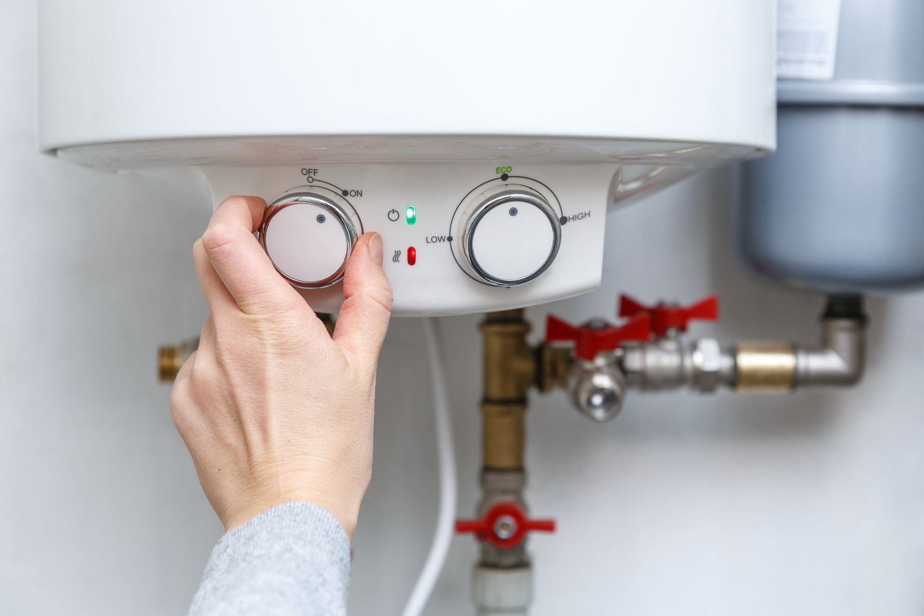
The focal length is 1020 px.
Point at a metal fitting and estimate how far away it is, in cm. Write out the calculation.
Pixel: (677, 365)
Opposite edges: (620, 364), (734, 365)
Span in the image = √((734 - 620)² + (365 - 364)²) = 114 px
True span ≈ 7.8 cm
Depth = focal length × true span / span in the image = 1020 × 7.8 / 114 = 69.8 cm
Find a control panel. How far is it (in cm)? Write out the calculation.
Pixel: (434, 228)
Opposite edges: (216, 206), (600, 239)
Span in the image = √((600 - 216)² + (239 - 206)²) = 385 px
True span ≈ 19.2 cm
Depth = focal length × true span / span in the image = 1020 × 19.2 / 385 = 50.9 cm
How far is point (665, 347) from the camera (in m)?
0.698
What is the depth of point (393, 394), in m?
0.786
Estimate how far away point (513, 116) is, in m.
0.449
